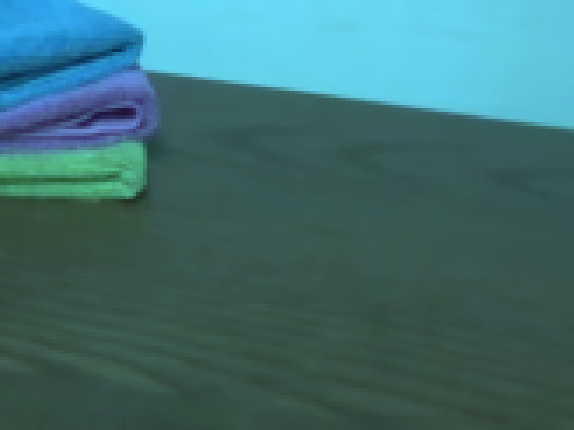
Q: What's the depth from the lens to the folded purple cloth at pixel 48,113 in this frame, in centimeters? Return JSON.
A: {"result_cm": 41.5}
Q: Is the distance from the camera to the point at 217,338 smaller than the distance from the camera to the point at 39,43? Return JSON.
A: {"result": true}
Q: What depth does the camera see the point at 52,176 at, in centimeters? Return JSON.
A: {"result_cm": 41.1}
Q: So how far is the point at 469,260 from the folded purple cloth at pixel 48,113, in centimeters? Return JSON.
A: {"result_cm": 25.9}
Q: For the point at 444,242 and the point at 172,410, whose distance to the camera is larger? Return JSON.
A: {"result": "point at 444,242"}
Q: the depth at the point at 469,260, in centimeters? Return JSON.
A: {"result_cm": 43.9}
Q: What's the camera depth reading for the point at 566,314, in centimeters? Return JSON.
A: {"result_cm": 40.9}
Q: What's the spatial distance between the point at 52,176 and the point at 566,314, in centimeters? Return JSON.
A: {"result_cm": 29.3}
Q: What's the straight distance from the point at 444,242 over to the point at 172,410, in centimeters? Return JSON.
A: {"result_cm": 21.5}
